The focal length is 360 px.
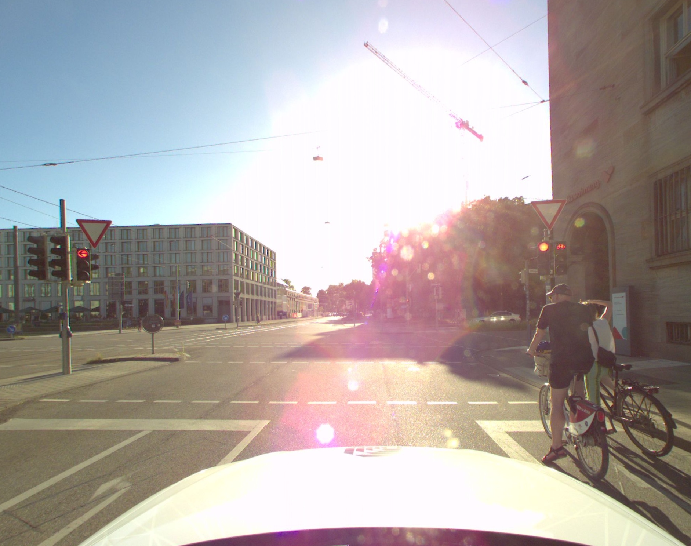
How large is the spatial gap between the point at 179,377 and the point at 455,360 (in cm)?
815

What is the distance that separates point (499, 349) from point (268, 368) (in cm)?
914

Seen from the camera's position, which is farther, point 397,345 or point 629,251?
point 397,345

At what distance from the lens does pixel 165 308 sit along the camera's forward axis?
79.1 metres

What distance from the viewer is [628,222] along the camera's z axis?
9.97m

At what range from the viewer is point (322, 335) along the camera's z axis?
77.5ft

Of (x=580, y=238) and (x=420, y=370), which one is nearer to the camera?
(x=420, y=370)

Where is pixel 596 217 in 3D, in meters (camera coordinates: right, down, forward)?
(9.00, -1.94, 12.47)

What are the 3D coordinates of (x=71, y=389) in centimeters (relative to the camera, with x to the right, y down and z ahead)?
(-574, 245, 765)

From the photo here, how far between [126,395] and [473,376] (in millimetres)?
7551

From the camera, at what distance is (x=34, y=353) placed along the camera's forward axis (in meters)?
16.7

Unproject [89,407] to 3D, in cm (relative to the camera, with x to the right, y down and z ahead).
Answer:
(-435, 228, 616)

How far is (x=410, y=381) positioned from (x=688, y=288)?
6887 millimetres

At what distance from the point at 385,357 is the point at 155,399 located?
7.35 metres

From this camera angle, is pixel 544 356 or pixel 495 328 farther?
pixel 495 328

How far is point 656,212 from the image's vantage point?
896cm

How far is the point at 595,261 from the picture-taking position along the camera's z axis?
13.2m

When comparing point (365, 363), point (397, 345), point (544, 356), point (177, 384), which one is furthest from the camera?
point (397, 345)

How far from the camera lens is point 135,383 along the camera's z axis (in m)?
8.17

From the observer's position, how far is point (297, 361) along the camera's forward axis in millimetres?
11425

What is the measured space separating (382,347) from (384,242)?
36703 millimetres

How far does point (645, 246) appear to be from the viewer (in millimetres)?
9265

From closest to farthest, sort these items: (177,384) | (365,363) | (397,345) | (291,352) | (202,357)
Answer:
(177,384) < (365,363) < (202,357) < (291,352) < (397,345)
